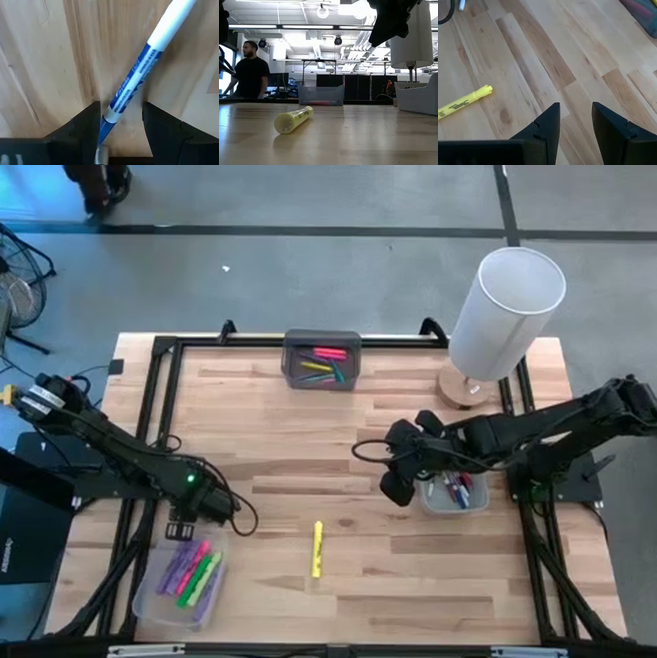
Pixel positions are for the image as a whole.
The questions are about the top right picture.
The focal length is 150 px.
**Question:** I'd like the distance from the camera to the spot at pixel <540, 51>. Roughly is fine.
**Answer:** I'd say 32 cm.

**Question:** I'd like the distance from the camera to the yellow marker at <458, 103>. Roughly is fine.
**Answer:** I'd say 29 cm.

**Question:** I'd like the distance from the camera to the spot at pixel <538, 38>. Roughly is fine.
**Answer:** I'd say 33 cm.

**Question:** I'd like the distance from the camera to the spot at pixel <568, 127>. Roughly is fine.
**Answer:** I'd say 26 cm.

